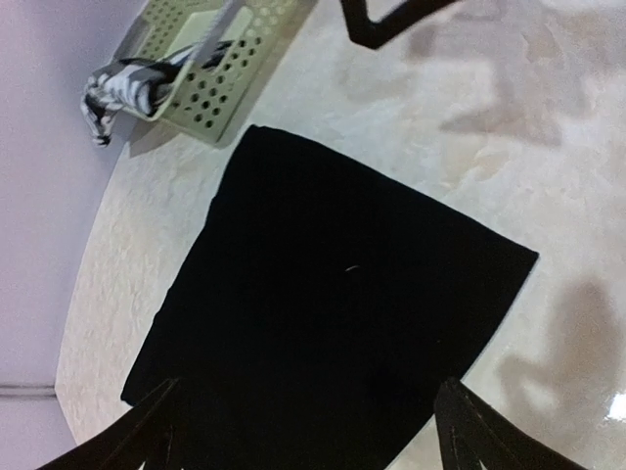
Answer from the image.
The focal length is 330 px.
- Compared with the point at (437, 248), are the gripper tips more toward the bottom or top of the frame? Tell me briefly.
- The gripper tips are nearer the bottom of the frame than the point at (437, 248).
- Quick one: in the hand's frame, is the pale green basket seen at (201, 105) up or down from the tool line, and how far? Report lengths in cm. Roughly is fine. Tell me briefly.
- Should be 7 cm up.
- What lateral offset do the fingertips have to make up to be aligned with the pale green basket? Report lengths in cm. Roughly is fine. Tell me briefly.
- Should be 11 cm to the left.
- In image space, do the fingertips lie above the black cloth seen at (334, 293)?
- No.
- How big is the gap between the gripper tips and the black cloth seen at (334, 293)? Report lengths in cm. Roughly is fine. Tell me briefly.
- My estimate: 13 cm.
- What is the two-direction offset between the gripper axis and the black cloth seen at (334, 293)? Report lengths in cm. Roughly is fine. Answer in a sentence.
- The gripper should go 1 cm to the right and 5 cm down.
